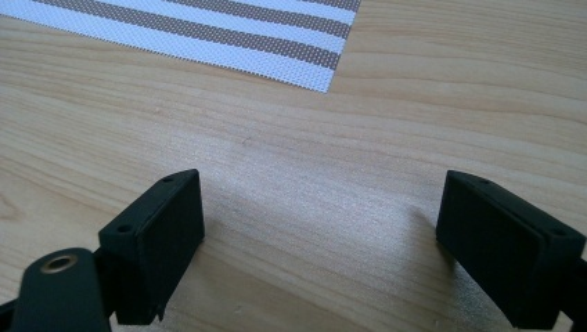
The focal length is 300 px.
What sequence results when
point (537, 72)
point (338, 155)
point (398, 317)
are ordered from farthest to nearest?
point (537, 72) > point (338, 155) > point (398, 317)

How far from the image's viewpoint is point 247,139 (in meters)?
0.123

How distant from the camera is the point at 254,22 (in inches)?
6.11

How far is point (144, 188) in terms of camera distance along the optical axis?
0.113 meters

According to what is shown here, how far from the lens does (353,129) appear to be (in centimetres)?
12.5

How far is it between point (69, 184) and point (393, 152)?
0.126m

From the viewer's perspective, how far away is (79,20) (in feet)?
0.517

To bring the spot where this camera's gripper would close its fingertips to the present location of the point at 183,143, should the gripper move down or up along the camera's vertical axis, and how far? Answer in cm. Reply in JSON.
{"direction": "up", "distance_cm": 1.8}

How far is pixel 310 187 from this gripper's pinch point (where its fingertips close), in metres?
0.002

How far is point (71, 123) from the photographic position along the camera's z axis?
127 millimetres

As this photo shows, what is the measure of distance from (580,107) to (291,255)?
0.141m

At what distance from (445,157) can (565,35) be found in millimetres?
105

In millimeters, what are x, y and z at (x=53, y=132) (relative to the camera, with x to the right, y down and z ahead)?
(-100, -15, 125)

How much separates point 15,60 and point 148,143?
89mm

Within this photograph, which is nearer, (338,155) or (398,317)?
(398,317)

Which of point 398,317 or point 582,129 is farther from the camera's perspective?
point 582,129

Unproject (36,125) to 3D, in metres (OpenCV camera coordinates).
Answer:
(-0.109, -0.018, 0.127)

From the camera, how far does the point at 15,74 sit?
0.140 meters

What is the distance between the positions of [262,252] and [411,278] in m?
0.050

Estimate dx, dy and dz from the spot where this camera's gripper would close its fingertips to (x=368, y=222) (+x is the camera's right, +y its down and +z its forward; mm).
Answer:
(18, 11, -5)

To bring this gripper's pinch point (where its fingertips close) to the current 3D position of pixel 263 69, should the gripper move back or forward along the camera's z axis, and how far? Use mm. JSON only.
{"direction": "forward", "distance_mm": 27}

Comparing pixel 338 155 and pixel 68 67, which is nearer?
pixel 338 155

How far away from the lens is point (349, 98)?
0.434 feet

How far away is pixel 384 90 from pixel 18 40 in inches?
7.18

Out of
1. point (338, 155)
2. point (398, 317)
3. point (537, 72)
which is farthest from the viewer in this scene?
point (537, 72)

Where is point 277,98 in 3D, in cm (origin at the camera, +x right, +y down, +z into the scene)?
(-0.6, -3.0, 13.2)

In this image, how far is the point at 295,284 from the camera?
0.319ft
